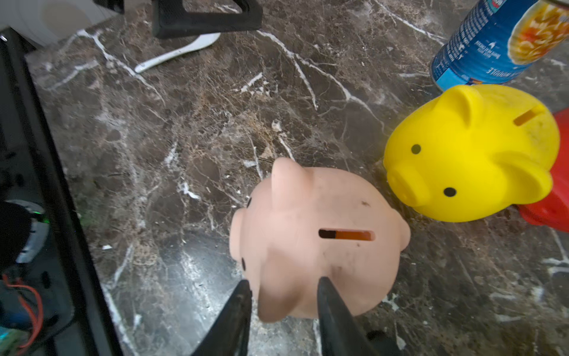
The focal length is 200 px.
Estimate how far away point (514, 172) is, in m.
0.122
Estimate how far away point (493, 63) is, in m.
0.209
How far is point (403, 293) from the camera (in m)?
0.190
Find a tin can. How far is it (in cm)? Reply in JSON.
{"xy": [506, 33], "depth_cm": 18.8}
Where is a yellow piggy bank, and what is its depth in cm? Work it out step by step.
Position in the image: (471, 151)
Opposite edges: (452, 87), (490, 214)
Size in pixels = √((490 - 452)² + (214 - 87)²) = 133 px
Physical size ≈ 9.0 cm
Distance = focal length · physical size / size in pixels = 200 · 9.0 / 133 = 13.5 cm
